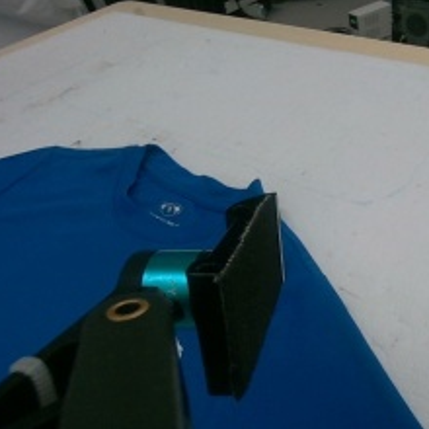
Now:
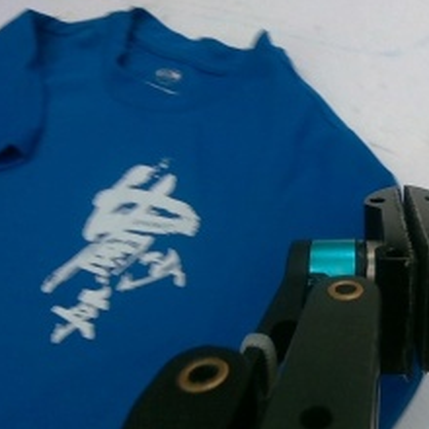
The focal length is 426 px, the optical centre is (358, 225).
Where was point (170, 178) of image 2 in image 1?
hidden
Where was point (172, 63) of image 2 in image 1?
[175, 197]
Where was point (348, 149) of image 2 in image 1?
[318, 293]
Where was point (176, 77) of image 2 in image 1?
[177, 210]
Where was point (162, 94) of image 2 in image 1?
[164, 226]
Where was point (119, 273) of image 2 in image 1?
hidden
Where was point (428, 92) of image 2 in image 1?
[391, 242]
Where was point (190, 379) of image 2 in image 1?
on the gripper
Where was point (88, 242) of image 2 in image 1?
hidden
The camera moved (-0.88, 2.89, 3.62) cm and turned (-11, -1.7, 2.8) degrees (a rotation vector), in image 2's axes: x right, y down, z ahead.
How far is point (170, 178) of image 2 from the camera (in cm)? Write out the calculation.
In image 1: hidden, so can't triangulate
Estimated depth: about 21.2 cm
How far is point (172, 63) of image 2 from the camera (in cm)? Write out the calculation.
In image 1: (175, 197)
Lens distortion: small
Corrected for the turn = (175, 197) rotated by (11, 1.7, -2.8) degrees = (181, 123)
Parallax in y = 123 - 63 = 60 px
Pixels from centre = 123 - 225 = -102 px
Depth = (focal length * move down - pixels from centre * move ahead) / parallax = (426 * 2.89 - (-102) * 3.62) / 60 = (1231.14 - (-369.24)) / 60 = 1600.38 / 60 = 26.7 cm
